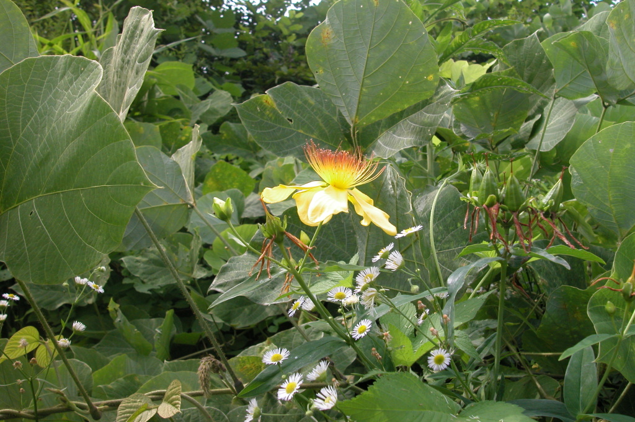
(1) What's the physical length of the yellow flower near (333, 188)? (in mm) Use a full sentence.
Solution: At full length, the yellow flower near (333, 188) measures close to 58 millimetres.
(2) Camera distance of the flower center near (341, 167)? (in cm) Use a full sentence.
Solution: Relative to the camera, the flower center near (341, 167) sits at a depth of 34.8 centimetres.
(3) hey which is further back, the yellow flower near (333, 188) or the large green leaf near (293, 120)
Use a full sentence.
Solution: Comparing the yellow flower near (333, 188) with the large green leaf near (293, 120), the object at greater depth is the large green leaf.
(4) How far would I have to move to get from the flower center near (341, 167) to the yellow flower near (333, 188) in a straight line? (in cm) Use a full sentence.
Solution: The flower center near (341, 167) and the yellow flower near (333, 188) sit about 2.5 centimetres from each other.
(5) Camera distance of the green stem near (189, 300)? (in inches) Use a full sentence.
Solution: The distance from the camera to the green stem near (189, 300) is 14.5 inches.
